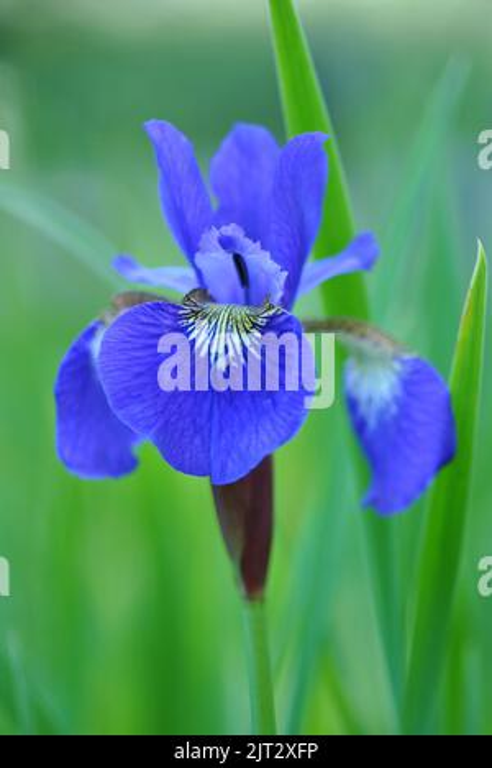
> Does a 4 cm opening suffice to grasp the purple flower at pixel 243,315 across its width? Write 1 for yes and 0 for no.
0
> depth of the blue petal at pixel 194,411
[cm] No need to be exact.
25 cm
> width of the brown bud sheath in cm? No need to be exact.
1 cm
